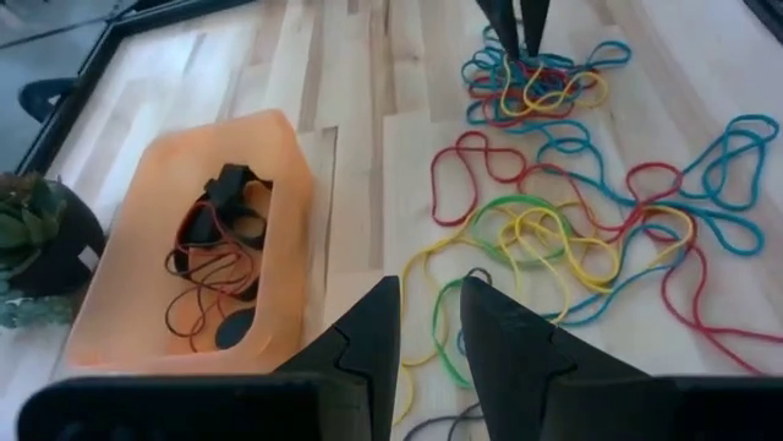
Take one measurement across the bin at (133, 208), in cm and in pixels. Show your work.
Physical size ≈ 13.8 cm
Opposite edges: (110, 236), (309, 247)
Apparent size = √((309 - 110)² + (247 - 236)²) = 199 px
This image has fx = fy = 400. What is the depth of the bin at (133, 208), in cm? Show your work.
Distance = focal length · physical size / apparent size = 400 · 13.8 / 199 = 27.7 cm
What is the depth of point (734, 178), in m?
0.257
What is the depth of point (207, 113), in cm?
43.7
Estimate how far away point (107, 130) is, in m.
0.468
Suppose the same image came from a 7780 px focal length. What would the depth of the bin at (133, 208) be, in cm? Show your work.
Distance = focal length · physical size / apparent size = 7780 · 13.8 / 199 = 539.5 cm
